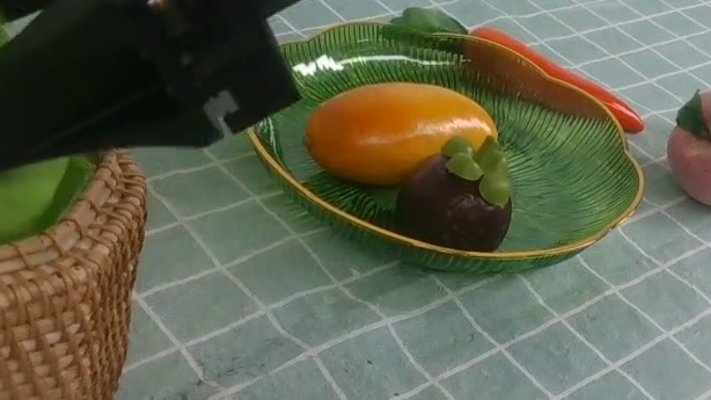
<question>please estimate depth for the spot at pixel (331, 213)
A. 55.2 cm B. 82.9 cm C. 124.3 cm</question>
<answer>A</answer>
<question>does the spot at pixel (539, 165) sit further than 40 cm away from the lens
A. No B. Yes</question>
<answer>B</answer>
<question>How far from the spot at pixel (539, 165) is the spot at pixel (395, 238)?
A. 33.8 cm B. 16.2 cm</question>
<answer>B</answer>
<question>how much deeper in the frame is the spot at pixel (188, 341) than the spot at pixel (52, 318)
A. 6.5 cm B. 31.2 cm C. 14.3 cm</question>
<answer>C</answer>
